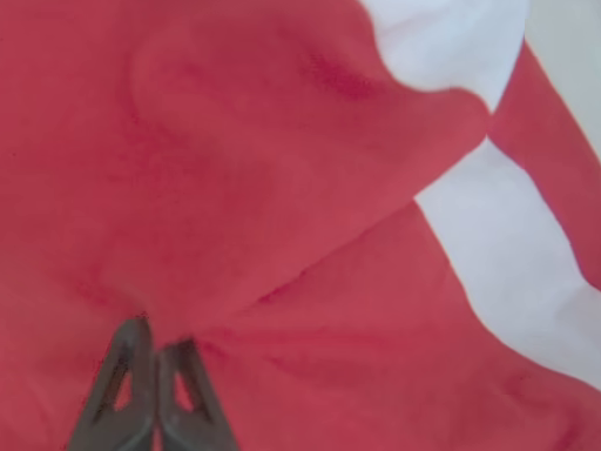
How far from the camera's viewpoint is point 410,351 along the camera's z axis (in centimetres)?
16.1

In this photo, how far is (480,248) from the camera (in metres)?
0.178

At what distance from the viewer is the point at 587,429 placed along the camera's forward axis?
0.169 metres

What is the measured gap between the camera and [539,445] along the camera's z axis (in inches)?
6.50

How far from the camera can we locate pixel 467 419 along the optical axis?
0.165 meters

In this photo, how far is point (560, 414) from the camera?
0.170 m

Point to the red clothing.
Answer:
(160, 128)

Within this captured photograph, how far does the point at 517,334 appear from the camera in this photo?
0.593ft

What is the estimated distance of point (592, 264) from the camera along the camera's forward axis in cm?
18.9
